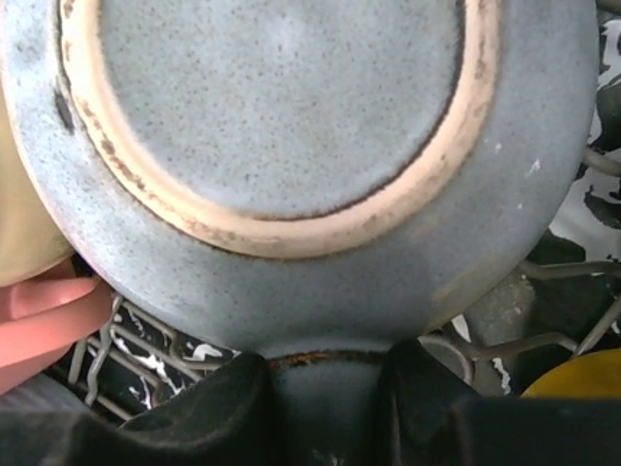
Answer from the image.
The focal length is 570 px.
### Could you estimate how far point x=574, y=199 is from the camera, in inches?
It's about 6.3 in away.

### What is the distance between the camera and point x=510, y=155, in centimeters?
About 7.7 cm.

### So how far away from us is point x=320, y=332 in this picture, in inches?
Approximately 3.5 in.

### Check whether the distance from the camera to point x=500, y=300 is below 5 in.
No.

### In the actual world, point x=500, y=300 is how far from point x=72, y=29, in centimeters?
roughly 14.6 cm

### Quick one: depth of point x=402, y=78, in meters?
It's roughly 0.073 m from the lens.

